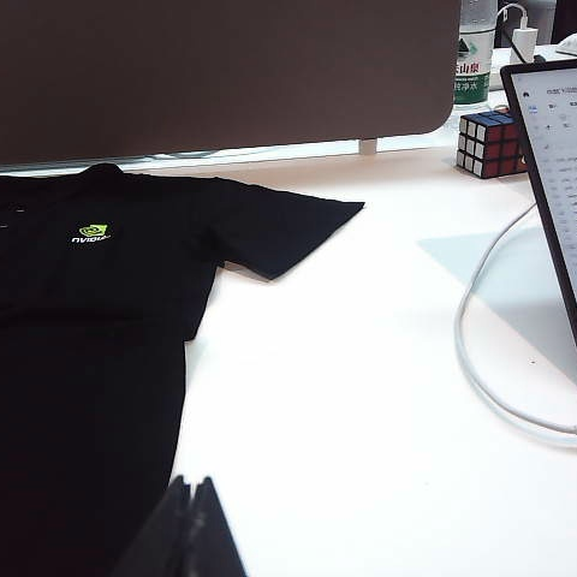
Input: Please estimate how far the open laptop at (576, 204) lies ahead of the gripper tips along its pointing axis. Reply in plain English.
Output: Still 25cm.
Input: I need to line up with the open laptop at (576, 204). How far sideways? Reply in plain English.
Output: Roughly 20cm to the right.
